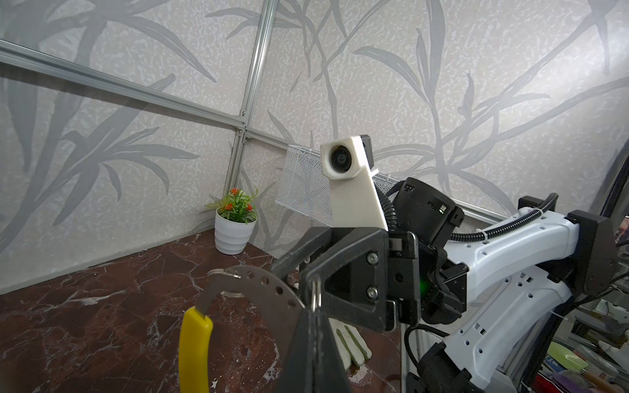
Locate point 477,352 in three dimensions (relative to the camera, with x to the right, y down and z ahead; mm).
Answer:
(256, 229, 343)

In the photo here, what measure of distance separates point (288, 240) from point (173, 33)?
65.2cm

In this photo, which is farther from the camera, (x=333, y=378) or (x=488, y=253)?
(x=488, y=253)

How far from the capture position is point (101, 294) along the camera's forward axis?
44.6 centimetres

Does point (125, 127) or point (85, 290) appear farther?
point (125, 127)

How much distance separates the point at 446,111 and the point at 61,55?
851 mm

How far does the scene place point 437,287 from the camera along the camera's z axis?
9.54 inches

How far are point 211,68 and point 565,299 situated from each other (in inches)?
35.21

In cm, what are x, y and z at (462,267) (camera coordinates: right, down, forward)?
(18.3, 8.2, 26.9)

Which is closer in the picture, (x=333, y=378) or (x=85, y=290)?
(x=333, y=378)

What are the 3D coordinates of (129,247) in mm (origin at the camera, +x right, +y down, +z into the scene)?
(-509, 135, 609)

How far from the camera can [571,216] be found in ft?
1.040

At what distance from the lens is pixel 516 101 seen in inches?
21.94

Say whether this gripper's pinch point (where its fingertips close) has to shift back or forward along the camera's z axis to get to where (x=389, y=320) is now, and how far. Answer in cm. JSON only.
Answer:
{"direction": "forward", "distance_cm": 6.1}

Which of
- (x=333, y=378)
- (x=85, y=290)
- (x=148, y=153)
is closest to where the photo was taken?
(x=333, y=378)

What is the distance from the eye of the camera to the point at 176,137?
63.7 centimetres

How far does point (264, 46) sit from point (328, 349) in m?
0.900

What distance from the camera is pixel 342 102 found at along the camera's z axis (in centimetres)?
71.3

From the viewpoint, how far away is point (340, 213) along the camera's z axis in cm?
19.4

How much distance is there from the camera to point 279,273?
129mm

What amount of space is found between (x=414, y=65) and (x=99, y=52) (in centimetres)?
74.4

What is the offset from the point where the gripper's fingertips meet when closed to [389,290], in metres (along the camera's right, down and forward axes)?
(0.060, 0.018, 0.077)

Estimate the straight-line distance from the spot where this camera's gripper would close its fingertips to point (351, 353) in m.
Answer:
0.486

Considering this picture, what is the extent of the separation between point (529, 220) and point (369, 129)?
0.457 metres

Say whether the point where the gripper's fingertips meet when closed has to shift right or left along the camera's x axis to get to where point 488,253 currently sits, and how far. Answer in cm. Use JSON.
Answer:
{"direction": "right", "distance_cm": 22.4}

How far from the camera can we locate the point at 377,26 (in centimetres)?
65.7

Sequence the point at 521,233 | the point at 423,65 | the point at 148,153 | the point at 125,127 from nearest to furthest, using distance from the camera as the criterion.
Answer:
1. the point at 521,233
2. the point at 125,127
3. the point at 148,153
4. the point at 423,65
